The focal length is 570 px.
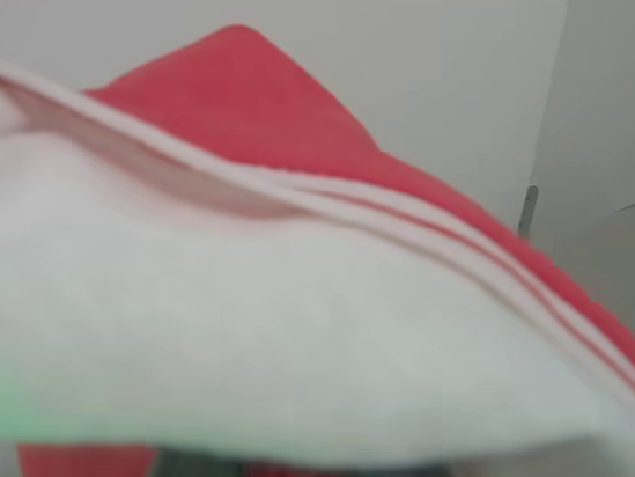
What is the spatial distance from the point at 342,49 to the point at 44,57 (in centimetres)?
26.2

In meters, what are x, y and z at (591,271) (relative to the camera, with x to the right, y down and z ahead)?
(0.290, 0.034, 0.623)

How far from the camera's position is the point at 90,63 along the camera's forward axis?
0.41 metres

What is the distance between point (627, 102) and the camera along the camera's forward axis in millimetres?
895

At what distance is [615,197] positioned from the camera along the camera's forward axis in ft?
3.39

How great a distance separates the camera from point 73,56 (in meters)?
0.40

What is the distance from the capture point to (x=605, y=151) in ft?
3.08

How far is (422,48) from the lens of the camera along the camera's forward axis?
572 mm

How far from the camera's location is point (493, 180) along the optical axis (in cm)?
74.0

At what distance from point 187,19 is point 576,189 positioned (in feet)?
2.48

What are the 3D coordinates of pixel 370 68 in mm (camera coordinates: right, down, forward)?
(52, -167, 552)

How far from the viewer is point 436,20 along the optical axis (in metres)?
0.56

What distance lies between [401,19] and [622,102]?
526 mm

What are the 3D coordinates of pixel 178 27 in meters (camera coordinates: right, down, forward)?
(-0.110, -0.167, 0.433)

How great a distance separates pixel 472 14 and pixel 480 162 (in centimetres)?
19.2

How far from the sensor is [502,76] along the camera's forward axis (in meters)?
0.65
